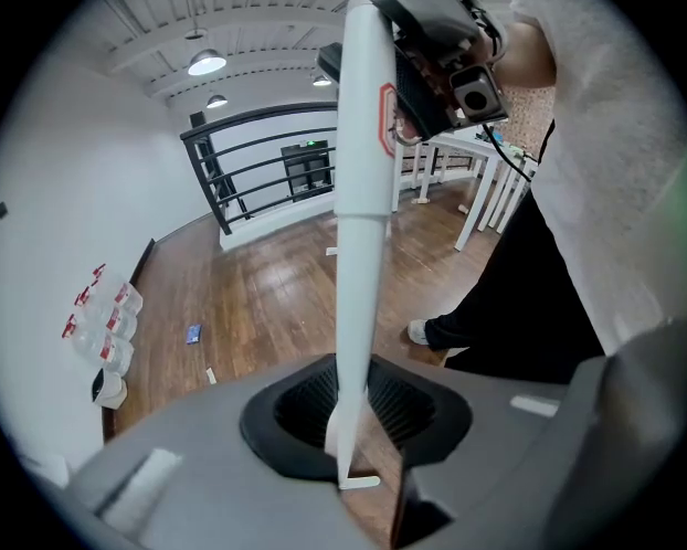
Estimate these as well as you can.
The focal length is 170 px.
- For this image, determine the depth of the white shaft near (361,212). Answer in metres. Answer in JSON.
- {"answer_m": 0.079}
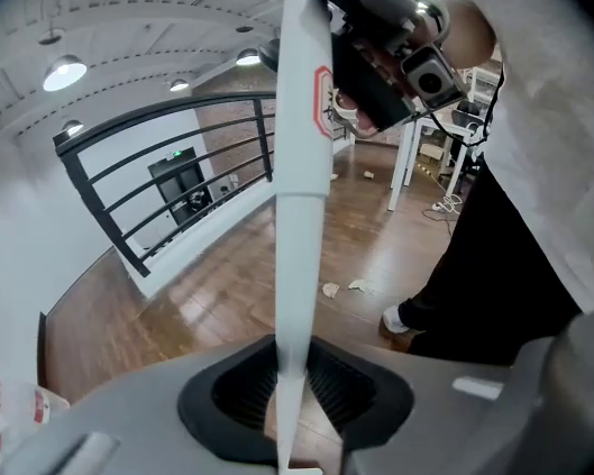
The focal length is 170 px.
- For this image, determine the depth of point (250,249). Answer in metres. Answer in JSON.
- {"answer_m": 1.087}
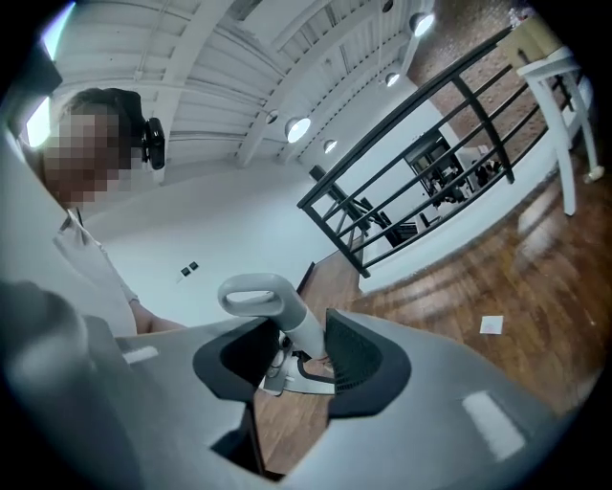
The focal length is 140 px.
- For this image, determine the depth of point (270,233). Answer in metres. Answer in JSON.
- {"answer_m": 2.505}
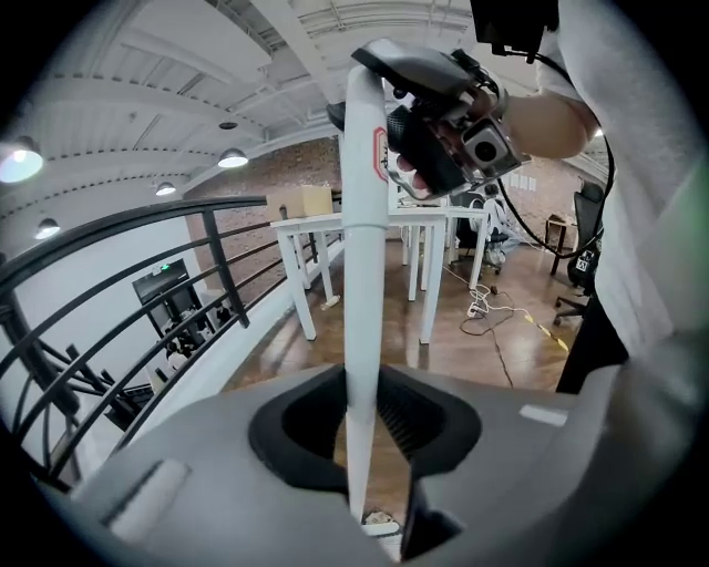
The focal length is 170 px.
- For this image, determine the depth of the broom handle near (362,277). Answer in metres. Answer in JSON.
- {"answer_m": 0.095}
